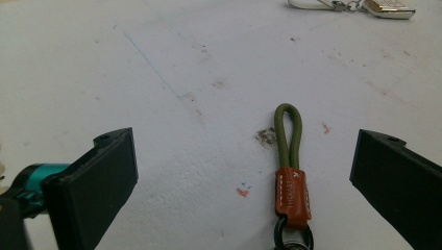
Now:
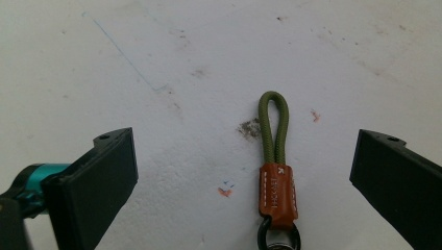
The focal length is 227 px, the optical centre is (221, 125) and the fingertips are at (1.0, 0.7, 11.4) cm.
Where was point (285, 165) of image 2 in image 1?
[299, 170]
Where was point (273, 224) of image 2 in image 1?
[289, 222]
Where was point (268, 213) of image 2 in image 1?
[284, 212]
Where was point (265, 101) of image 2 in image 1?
[280, 112]
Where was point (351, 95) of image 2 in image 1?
[360, 111]
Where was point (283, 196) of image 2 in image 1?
[298, 198]
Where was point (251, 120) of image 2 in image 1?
[267, 129]
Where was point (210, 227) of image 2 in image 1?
[228, 223]
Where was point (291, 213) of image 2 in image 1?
[305, 213]
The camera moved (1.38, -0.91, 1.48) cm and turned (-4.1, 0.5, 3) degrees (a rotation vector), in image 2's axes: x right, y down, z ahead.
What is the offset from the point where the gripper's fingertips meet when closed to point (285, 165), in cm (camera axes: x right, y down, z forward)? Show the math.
Same point in image 1: (299, 170)
Lens distortion: small
Without the rotation = (299, 170) rotated by (4.1, -0.5, -3) degrees = (298, 149)
Shift in y = 149 - 165 = -16 px
Pixels from centre = 149 - 125 = 24 px
Depth = (focal length × move down - pixels from centre × move ahead) / shift = (227 × (-0.91) - 24 × 1.48) / (-16) = (-206.57 - 35.52) / (-16) = -242.09 / (-16) = 15.1 cm
Right of the camera = (x - centre x) × depth / focal length = (285 - 221) × 15.1 / 227 = 4.3 cm
Down from the camera = (y - centre y) × depth / focal length = (165 - 125) × 15.1 / 227 = 2.7 cm
Offset = (right, down, depth) - fingertips = (4.3, 2.7, 15.1) - (1.0, 0.7, 11.4) = (3.3, 2.0, 3.7) cm
Is that point where the fingertips would close? no
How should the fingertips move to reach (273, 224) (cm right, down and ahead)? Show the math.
Same point in image 1: (289, 222)
Lens distortion: small
Without the rotation = (289, 222) rotated by (4.1, -0.5, -3) degrees = (289, 200)
Shift in y = 200 - 224 = -24 px
Pixels from centre = 200 - 125 = 75 px
Depth = (focal length × move down - pixels from centre × move ahead) / shift = (227 × (-0.91) - 75 × 1.48) / (-24) = (-206.57 - 111) / (-24) = -317.57 / (-24) = 13.2 cm
Right of the camera = (x - centre x) × depth / focal length = (273 - 221) × 13.2 / 227 = 3.0 cm
Down from the camera = (y - centre y) × depth / focal length = (224 - 125) × 13.2 / 227 = 5.8 cm
Offset = (right, down, depth) - fingertips = (3.0, 5.8, 13.2) - (1.0, 0.7, 11.4) = (2.0, 5.1, 1.8) cm
Is that point where the fingertips would close? no
